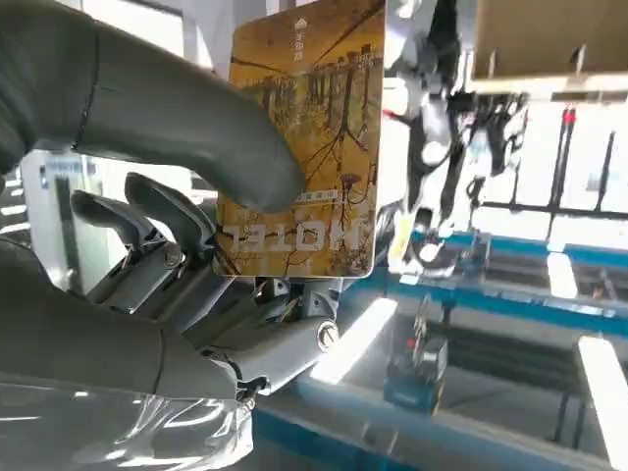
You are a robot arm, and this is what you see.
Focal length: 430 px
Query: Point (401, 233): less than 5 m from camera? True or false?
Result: True.
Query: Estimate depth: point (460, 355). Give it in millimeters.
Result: Roughly 3471 mm from the viewpoint.
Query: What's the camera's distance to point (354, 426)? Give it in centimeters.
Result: Roughly 250.4 cm from the viewpoint.
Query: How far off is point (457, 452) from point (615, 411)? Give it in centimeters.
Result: 94.6 cm or so.
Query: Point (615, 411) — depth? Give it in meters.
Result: Around 2.399 m.
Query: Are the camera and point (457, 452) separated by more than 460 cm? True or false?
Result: False.
